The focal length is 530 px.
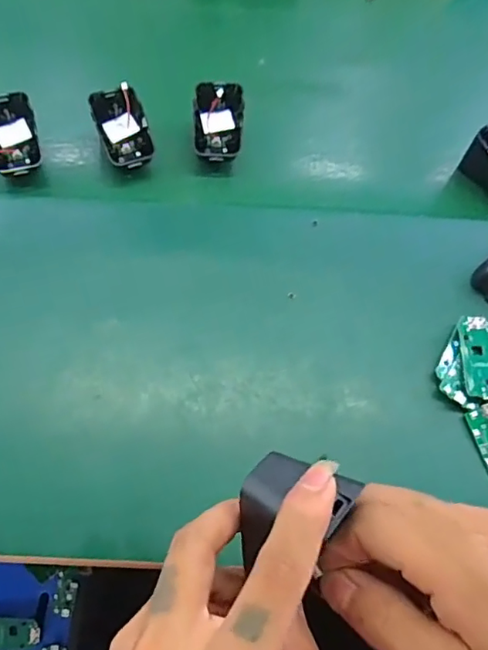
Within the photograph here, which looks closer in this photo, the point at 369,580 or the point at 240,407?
the point at 369,580

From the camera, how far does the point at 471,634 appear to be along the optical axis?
17.4 centimetres

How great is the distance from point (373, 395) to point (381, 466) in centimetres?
5.5

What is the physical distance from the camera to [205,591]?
185 millimetres

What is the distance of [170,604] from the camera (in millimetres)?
177

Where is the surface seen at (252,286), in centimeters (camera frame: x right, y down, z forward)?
(0.6, -2.8, 44.3)

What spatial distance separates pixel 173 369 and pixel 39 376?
100mm

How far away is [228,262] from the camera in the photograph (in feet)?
1.482

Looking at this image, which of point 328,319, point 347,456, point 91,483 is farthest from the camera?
point 328,319

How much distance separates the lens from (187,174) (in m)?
0.513

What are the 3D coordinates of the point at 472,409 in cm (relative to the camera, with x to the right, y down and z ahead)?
(16.5, 6.5, 40.8)

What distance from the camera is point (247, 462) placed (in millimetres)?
368

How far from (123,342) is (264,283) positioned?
0.123 meters

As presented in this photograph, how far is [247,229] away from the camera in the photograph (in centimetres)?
47.2

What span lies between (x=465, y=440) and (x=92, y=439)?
0.270 m

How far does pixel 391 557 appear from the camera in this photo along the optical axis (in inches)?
7.73

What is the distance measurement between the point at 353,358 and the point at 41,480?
250 mm

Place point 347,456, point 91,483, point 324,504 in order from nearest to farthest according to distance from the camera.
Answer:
point 324,504
point 91,483
point 347,456

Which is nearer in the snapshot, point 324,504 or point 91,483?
point 324,504

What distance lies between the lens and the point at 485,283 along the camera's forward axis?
0.460 metres

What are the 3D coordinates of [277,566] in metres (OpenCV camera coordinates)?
(0.012, 0.083, 0.175)

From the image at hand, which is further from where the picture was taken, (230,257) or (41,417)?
(230,257)

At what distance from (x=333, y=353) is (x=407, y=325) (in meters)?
0.064
